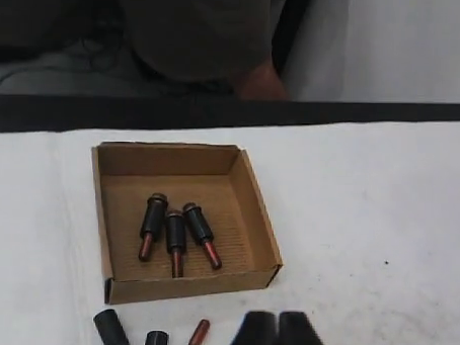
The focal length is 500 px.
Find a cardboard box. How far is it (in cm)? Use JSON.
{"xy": [212, 177], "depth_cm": 55.7}
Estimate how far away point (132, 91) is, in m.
1.765
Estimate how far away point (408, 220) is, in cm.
61.1
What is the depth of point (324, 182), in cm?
61.1
